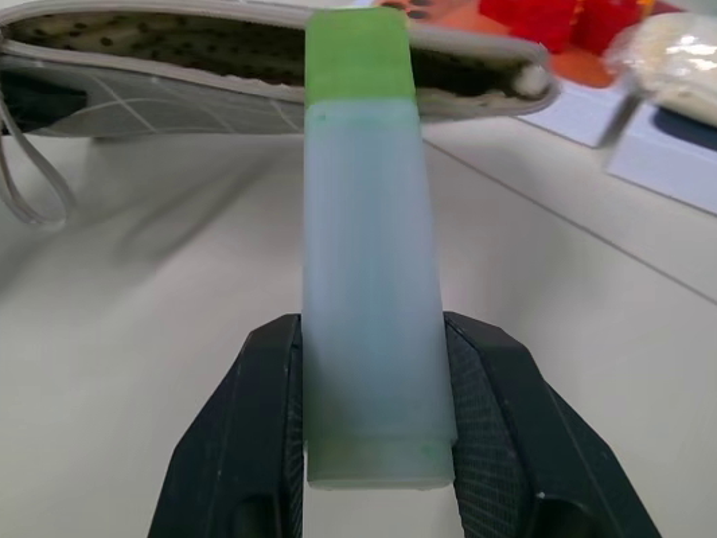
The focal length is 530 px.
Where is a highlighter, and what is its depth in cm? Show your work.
Position in the image: (367, 241)
Edge pixels: (306, 248), (433, 248)
Apparent span = 433 − 306 = 127 px
Actual span ≈ 2.3 cm
Depth = focal length × actual span / apparent span = 530 × 2.3 / 127 = 9.6 cm
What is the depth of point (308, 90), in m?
0.111
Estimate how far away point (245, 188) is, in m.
0.265
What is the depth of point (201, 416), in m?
0.067
